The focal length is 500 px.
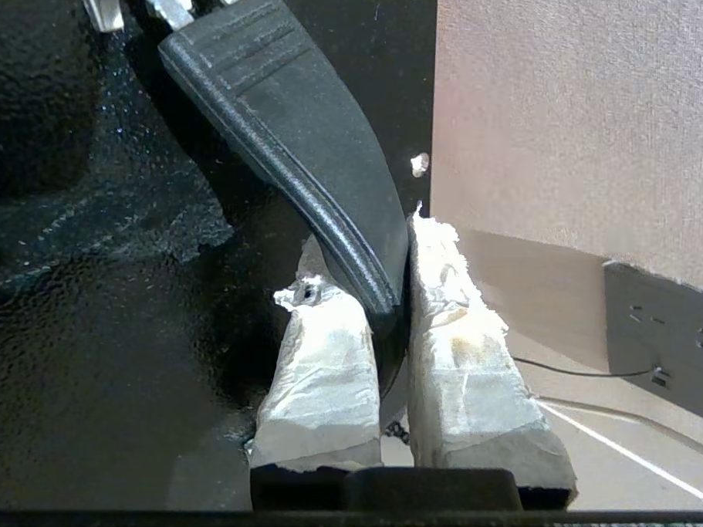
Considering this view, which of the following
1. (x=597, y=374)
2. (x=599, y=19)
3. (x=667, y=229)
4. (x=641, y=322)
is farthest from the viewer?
(x=597, y=374)

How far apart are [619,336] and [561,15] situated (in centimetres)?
30.1

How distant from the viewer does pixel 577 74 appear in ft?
0.89

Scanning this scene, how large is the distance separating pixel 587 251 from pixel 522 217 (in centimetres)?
5.3

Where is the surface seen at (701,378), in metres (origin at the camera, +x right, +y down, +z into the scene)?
(0.290, 0.095, 0.418)

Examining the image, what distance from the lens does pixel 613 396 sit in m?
0.54

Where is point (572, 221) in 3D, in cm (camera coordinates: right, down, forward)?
(16.0, -3.1, 36.5)

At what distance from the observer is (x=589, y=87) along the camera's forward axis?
272 millimetres

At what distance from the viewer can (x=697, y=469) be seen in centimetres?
56.4

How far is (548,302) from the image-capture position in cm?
47.3

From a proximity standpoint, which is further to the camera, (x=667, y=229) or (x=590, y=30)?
(x=667, y=229)

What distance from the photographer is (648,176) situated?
29.5 cm

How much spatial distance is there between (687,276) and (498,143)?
0.512 feet

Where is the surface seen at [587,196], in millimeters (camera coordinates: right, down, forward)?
(158, -45, 337)

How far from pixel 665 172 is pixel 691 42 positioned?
8.3 centimetres

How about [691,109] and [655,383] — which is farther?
[655,383]

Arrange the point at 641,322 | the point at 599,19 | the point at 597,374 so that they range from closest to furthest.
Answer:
the point at 599,19 < the point at 641,322 < the point at 597,374

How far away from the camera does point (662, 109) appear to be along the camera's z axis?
0.26 metres

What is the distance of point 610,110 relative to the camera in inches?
10.86

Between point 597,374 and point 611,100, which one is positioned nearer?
point 611,100

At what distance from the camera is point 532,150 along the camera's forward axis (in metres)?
0.33

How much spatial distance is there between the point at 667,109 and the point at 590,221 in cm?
10.9

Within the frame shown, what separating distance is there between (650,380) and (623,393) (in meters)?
0.07
